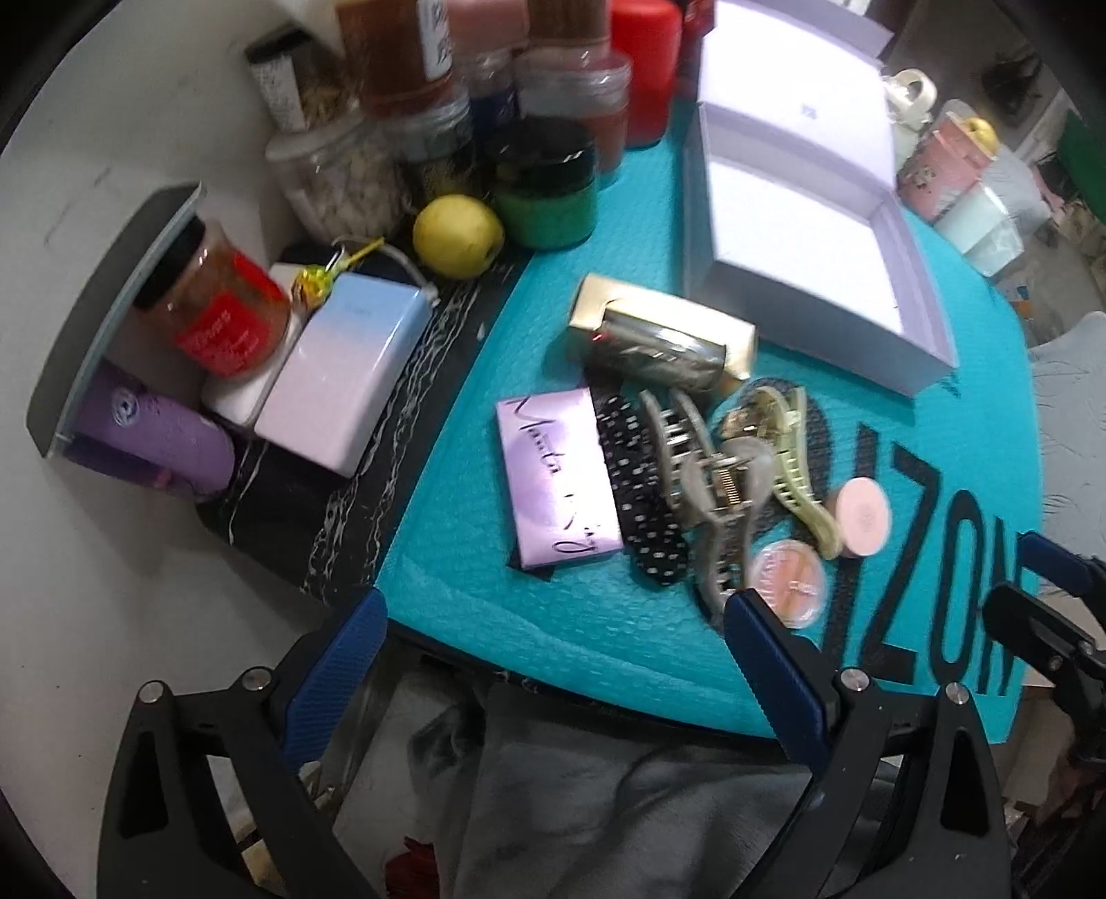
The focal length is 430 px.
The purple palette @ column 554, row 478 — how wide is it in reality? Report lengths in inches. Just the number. 2.1
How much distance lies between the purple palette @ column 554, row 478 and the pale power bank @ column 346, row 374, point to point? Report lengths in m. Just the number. 0.135
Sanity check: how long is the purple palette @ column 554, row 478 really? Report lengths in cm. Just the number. 9.1
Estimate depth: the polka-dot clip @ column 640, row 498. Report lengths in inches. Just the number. 8.6
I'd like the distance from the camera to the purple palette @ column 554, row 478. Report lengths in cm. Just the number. 22.2
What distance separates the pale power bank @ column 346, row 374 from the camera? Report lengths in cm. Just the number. 22.4
